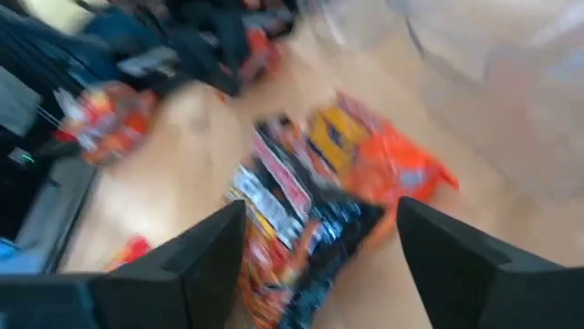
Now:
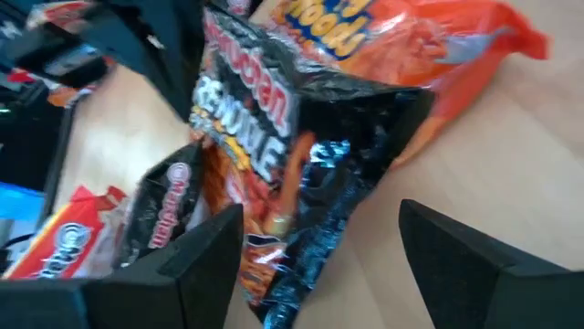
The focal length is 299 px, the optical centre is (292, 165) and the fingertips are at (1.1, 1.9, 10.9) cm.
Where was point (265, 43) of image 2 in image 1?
[293, 161]
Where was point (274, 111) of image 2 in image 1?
[295, 202]
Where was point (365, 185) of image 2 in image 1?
[348, 256]
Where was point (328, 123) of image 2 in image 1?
[327, 215]
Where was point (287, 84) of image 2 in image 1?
[306, 188]
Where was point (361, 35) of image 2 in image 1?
[352, 162]
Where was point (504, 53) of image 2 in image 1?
[434, 183]
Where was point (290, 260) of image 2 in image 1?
[295, 304]
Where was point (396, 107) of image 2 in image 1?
[368, 213]
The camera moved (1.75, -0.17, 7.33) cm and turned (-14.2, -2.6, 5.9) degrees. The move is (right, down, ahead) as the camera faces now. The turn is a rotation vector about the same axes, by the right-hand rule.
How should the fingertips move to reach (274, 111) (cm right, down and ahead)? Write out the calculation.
In image 1: (295, 202)
Lens distortion: small
With the camera's turn undone = (295, 202) rotated by (14.2, 2.6, -5.9) degrees = (309, 126)
Shift in x = 309 − 274 = 35 px
Pixels from centre = 309 − 292 = 17 px
Depth = (focal length × move right − pixels from centre × move ahead) / shift = (299 × 1.75 − 17 × 7.33) / 35 = (523.25 − 124.61) / 35 = 398.64 / 35 = 11.4 cm
Right of the camera = (x − centre x) × depth / focal length = (274 − 292) × 11.4 / 299 = -0.7 cm
Down from the camera = (y − centre y) × depth / focal length = (111 − 165) × 11.4 / 299 = -2.1 cm
From the fingertips = (right, down, depth) − fingertips = (-0.7, -2.1, 11.4) − (1.1, 1.9, 10.9) = (-1.8, -4.0, 0.5) cm
Would closing now pinch that exact spot? no
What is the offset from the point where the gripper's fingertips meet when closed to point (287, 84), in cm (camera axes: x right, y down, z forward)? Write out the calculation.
In image 1: (306, 188)
Lens distortion: small
With the camera's turn undone = (306, 188) rotated by (14.2, 2.6, -5.9) degrees = (318, 111)
Shift in x = 318 − 287 = 31 px
Pixels from centre = 318 − 292 = 26 px
Depth = (focal length × move right − pixels from centre × move ahead) / shift = (299 × 1.75 − 26 × 7.33) / 31 = (523.25 − 190.58) / 31 = 332.67 / 31 = 10.7 cm
Right of the camera = (x − centre x) × depth / focal length = (287 − 292) × 10.7 / 299 = -0.2 cm
Down from the camera = (y − centre y) × depth / focal length = (84 − 165) × 10.7 / 299 = -2.9 cm
From the fingertips = (right, down, depth) − fingertips = (-0.2, -2.9, 10.7) − (1.1, 1.9, 10.9) = (-1.3, -4.8, -0.2) cm
Would closing now pinch that exact spot? no
